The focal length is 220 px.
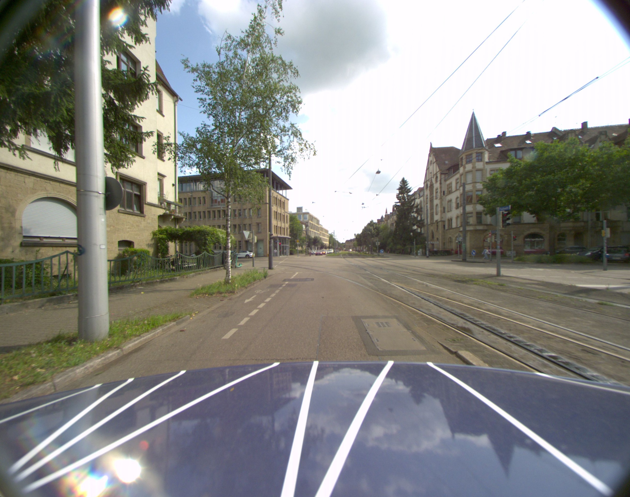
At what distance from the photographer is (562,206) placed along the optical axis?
23.6m

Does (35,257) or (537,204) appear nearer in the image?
(35,257)

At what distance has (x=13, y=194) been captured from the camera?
314 inches

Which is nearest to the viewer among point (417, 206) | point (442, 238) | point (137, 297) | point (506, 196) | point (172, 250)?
point (137, 297)

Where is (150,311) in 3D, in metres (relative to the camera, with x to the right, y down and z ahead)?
(-4.65, 1.69, 6.20)

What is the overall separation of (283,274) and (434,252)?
3950 cm

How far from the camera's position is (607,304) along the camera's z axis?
675cm

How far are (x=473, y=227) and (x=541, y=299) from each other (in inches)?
1392

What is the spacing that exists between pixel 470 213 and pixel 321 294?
39236mm

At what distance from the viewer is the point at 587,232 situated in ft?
112

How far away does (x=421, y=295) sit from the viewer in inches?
342

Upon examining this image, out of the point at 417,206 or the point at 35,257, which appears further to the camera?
the point at 417,206

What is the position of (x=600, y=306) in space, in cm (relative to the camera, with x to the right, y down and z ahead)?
(843, 165, 655)

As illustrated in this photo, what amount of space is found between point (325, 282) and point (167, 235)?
11161 mm

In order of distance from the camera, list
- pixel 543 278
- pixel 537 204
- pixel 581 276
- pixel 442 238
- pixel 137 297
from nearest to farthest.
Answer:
pixel 137 297
pixel 543 278
pixel 581 276
pixel 537 204
pixel 442 238

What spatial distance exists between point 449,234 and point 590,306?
43.3 m

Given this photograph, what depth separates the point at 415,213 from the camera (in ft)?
192

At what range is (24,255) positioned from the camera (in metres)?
8.24

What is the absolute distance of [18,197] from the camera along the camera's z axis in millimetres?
8102

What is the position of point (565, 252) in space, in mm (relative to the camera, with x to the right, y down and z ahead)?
(32640, 272, 28986)

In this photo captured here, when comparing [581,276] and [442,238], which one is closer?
[581,276]

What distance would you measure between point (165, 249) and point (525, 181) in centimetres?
3300

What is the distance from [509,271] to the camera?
17267mm
